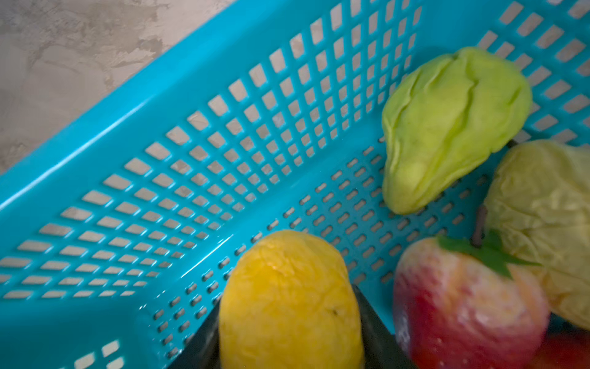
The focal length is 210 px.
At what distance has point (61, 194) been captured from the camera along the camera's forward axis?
79mm

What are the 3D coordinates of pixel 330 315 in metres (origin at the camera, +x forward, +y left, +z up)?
(0.064, -0.012, -0.038)

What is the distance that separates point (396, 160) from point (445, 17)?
8.4cm

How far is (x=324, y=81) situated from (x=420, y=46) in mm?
67

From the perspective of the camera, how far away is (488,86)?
95 millimetres

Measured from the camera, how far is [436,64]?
107mm

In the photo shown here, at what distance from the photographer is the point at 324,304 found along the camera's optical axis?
64mm

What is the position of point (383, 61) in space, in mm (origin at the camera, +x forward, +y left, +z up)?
(130, -57, 70)

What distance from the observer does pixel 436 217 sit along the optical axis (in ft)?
0.466

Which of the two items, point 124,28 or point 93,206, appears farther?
point 124,28

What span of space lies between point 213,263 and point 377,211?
127mm

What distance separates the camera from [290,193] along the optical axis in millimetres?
162

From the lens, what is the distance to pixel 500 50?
12.2 cm

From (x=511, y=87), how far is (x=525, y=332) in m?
0.097

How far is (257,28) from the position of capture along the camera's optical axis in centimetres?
7.7

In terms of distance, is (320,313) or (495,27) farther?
(495,27)
